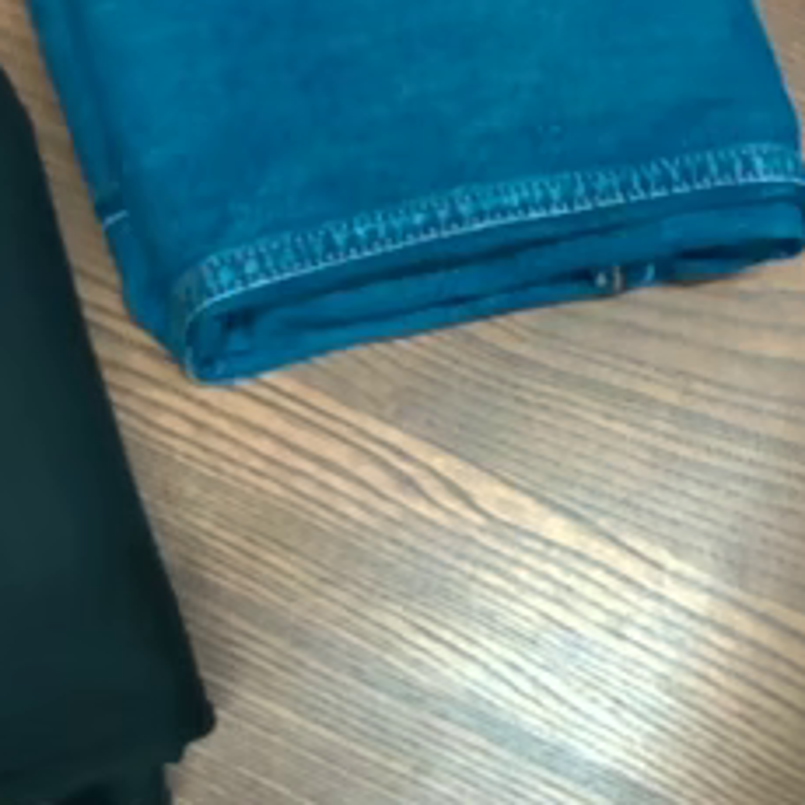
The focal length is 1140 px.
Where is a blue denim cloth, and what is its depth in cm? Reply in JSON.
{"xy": [428, 106], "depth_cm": 32.8}
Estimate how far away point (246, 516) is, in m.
0.365
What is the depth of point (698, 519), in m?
0.378
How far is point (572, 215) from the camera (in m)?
0.332
